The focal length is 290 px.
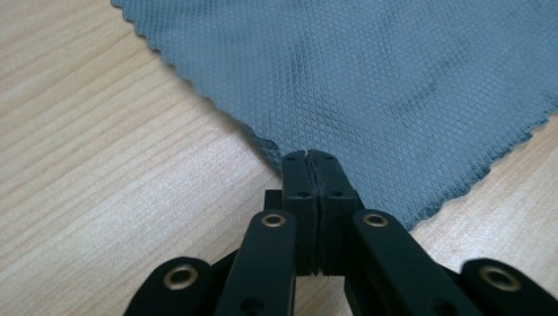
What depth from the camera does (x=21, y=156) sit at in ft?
0.39

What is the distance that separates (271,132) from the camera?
0.353 ft

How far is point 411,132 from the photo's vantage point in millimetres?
106

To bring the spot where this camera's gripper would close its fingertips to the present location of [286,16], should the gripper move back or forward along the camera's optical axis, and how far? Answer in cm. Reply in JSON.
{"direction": "forward", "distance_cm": 3.6}

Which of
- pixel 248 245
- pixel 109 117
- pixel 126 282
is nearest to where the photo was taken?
pixel 248 245

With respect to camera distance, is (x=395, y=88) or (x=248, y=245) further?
(x=395, y=88)

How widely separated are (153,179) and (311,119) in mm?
68

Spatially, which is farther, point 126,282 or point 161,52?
point 161,52

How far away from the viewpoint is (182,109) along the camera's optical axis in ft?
0.42

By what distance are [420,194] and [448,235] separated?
2.1 centimetres

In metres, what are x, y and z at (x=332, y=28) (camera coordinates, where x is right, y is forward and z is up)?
(0.027, 0.147, 0.067)

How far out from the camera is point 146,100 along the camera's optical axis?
0.13 metres

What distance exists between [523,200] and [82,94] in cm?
19.5

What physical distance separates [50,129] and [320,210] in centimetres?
12.4

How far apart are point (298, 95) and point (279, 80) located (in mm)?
12

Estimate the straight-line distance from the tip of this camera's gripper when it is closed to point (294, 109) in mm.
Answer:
27

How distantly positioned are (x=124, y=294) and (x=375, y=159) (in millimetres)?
101

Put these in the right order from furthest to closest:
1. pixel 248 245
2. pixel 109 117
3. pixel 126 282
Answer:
pixel 109 117 → pixel 126 282 → pixel 248 245

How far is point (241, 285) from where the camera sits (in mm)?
51

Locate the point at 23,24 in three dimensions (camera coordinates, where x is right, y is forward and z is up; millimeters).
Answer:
(-132, 147, 69)

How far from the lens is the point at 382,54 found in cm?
14.0

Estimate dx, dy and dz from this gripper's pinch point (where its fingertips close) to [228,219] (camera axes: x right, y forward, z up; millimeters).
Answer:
(-29, -4, -16)

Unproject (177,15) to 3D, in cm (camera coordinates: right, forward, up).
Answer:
(-5.4, 14.9, 7.5)

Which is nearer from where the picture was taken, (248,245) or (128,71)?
(248,245)

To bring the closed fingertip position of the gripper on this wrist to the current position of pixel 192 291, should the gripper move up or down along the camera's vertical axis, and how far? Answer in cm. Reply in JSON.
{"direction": "down", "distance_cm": 1.7}

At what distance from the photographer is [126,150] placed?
121 mm

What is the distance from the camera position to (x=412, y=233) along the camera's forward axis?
101 mm
